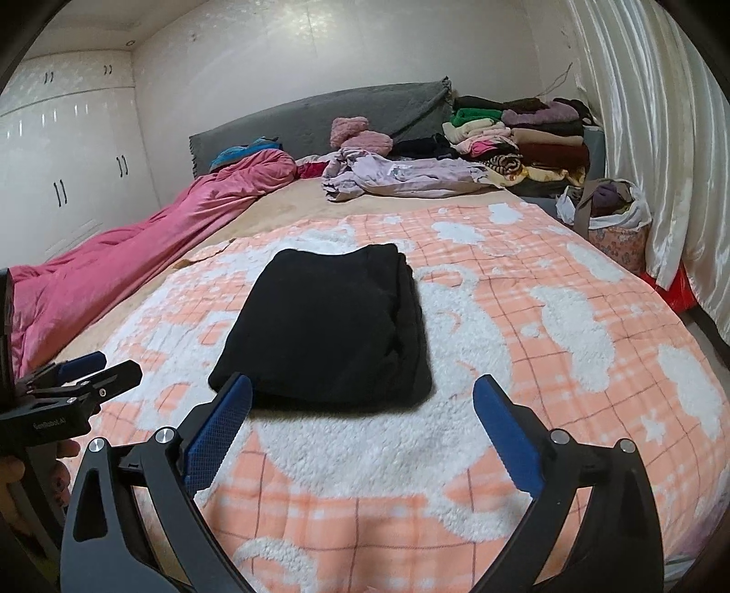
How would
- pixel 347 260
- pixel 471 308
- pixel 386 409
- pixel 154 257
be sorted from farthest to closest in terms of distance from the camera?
1. pixel 154 257
2. pixel 347 260
3. pixel 471 308
4. pixel 386 409

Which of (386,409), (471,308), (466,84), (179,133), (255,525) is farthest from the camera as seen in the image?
(179,133)

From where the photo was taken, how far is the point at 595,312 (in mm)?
258

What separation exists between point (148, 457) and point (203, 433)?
0.070 feet

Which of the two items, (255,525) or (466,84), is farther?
(466,84)

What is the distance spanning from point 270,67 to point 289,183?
122.0 cm

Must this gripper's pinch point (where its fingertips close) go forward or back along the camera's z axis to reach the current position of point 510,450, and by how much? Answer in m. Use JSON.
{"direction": "back", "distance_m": 0.056}

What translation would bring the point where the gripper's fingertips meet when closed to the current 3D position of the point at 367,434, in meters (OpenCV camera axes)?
(0.002, 0.071, 0.076)

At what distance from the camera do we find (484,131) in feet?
4.342

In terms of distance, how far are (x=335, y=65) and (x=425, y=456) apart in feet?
8.042

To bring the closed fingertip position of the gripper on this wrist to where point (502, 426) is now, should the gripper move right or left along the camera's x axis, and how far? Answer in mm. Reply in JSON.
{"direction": "right", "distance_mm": 48}

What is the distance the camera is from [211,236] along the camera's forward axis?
34.87 inches

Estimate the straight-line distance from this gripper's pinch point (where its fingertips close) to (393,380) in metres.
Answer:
0.087

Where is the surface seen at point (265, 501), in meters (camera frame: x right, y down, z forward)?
(-0.074, 0.154, 0.164)

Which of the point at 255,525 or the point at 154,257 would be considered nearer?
the point at 255,525

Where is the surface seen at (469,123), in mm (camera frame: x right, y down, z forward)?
(643, -1072, 1361)

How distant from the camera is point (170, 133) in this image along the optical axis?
1.867 meters

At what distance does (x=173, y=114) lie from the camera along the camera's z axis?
1.759m

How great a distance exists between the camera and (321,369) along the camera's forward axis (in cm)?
22.2

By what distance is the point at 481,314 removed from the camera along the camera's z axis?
305mm

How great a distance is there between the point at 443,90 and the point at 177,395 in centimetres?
225.5

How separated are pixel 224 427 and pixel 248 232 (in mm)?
823

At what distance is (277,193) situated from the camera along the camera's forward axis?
1.384 m

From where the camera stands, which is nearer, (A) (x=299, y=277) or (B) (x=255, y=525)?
(B) (x=255, y=525)

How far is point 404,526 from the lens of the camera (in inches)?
5.55

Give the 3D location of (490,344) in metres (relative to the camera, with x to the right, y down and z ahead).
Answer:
(0.127, 0.044, 0.258)

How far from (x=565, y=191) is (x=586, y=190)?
14.3 cm
